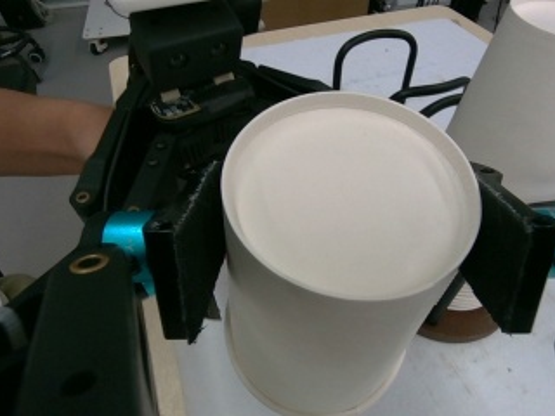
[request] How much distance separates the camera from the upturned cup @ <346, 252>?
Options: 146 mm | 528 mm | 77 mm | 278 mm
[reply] 77 mm
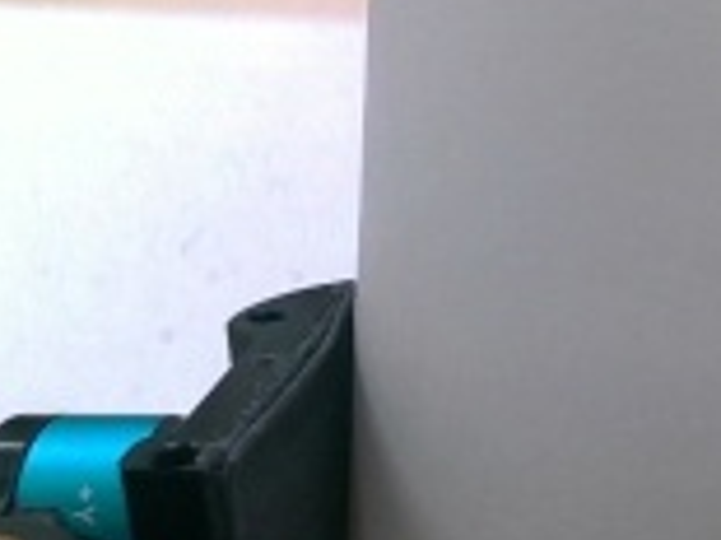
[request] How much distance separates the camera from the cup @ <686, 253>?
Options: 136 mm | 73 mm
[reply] 73 mm
